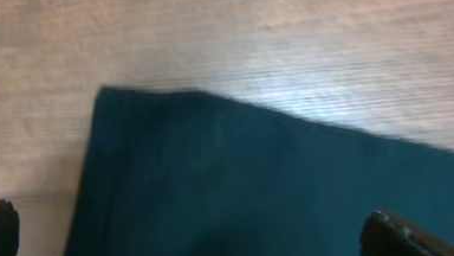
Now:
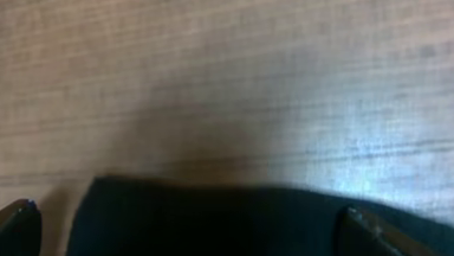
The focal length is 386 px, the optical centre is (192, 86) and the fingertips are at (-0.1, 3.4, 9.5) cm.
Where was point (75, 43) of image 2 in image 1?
[85, 17]
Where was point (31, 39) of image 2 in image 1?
[57, 14]
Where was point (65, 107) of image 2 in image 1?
[81, 53]
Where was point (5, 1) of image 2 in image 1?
out of view
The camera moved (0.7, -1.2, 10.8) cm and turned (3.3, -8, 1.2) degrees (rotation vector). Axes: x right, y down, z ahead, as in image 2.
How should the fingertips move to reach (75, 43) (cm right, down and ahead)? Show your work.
Match in image 1: (85, 17)
Lens distortion: small
With the camera's turn undone = (85, 17) rotated by (-3.3, 8, -1.2) degrees = (141, 43)
Parallax in x = 141 - 75 = 66 px
Pixels from centre = 141 - 192 = -51 px
Depth = (focal length × move right - pixels from centre × move ahead) / parallax = (386 × 0.7 - (-51) × 10.8) / 66 = (270.2 - (-550.8)) / 66 = 821 / 66 = 12.4 cm
Right of the camera = (x - centre x) × depth / focal length = (75 - 192) × 12.4 / 386 = -3.8 cm
Down from the camera = (y - centre y) × depth / focal length = (43 - 86) × 12.4 / 386 = -1.4 cm
From the fingertips = (right, down, depth) - fingertips = (-3.8, -1.4, 12.4) - (-0.1, 3.4, 9.5) = (-3.7, -4.8, 2.9) cm
Would closing now pinch that exact spot? no
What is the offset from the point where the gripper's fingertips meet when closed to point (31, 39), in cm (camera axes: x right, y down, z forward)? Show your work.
Match in image 1: (57, 14)
Lens distortion: small
With the camera's turn undone = (57, 14) rotated by (-3.3, 8, -1.2) degrees = (115, 41)
Parallax in x = 115 - 31 = 84 px
Pixels from centre = 115 - 192 = -77 px
Depth = (focal length × move right - pixels from centre × move ahead) / parallax = (386 × 0.7 - (-77) × 10.8) / 84 = (270.2 - (-831.6)) / 84 = 1101.8 / 84 = 13.1 cm
Right of the camera = (x - centre x) × depth / focal length = (31 - 192) × 13.1 / 386 = -5.5 cm
Down from the camera = (y - centre y) × depth / focal length = (39 - 86) × 13.1 / 386 = -1.6 cm
From the fingertips = (right, down, depth) - fingertips = (-5.5, -1.6, 13.1) - (-0.1, 3.4, 9.5) = (-5.4, -5.0, 3.6) cm
Would closing now pinch that exact spot? no
